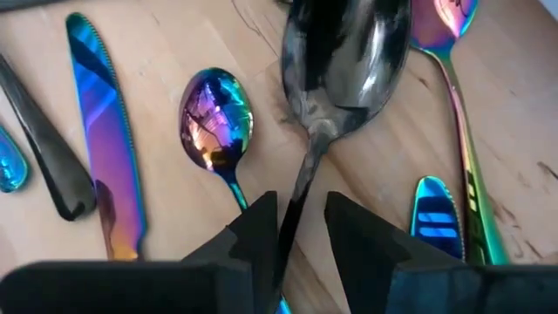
The approach depth from the fingertips to the knife is about 0.7 inches.
The separation between the fingertips and the small rainbow spoon @ 216,118 measures 1.8 inches.
Lining the jaws up with the dark spoon @ 349,61 requires a translation of 0.5 inches right and 2.0 inches up.
The off-center distance of the knife from the gripper centerline is 3.3 inches left.
